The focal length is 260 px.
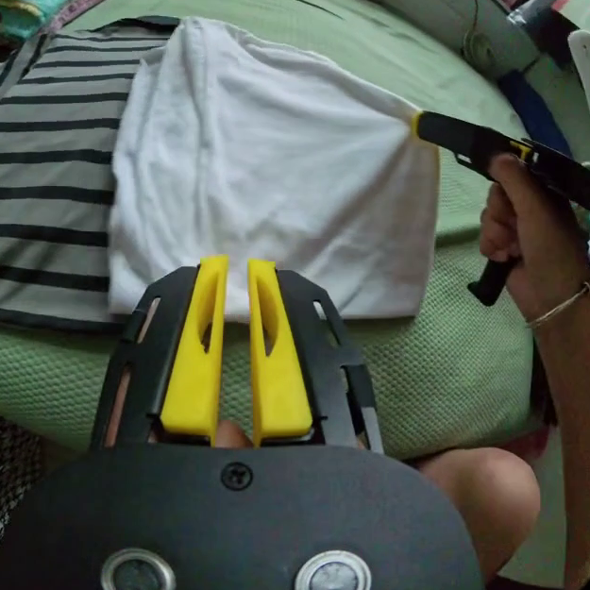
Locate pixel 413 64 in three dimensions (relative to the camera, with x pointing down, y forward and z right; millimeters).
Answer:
(-616, 533, 371)

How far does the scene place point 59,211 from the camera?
0.151 metres

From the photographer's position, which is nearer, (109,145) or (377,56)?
(109,145)

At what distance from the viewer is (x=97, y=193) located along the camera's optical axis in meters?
0.169

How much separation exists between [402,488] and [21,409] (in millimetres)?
289

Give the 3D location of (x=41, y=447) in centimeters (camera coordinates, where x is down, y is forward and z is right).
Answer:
(42.3, 40.2, -61.9)

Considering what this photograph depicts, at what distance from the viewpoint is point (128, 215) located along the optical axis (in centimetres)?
17.3

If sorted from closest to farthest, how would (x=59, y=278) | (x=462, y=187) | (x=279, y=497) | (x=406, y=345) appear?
(x=279, y=497)
(x=59, y=278)
(x=406, y=345)
(x=462, y=187)

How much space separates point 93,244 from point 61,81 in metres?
0.216

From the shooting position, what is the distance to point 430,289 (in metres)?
0.316

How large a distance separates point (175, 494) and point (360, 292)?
248 millimetres

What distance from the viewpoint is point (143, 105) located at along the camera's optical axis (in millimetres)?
194

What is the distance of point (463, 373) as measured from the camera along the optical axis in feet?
1.022

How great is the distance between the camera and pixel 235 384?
0.697ft

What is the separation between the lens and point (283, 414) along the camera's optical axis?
2.70 inches

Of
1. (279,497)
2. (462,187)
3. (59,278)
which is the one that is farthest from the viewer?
(462,187)

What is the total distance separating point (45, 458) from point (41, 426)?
0.587m

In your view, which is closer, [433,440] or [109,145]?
[109,145]

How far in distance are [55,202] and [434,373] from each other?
0.427m

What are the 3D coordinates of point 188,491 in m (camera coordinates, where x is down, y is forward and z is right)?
(0.042, 0.044, -0.020)

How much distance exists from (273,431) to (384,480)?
0.031 meters

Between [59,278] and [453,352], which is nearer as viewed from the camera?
[59,278]

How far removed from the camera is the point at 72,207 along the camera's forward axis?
6.23 inches
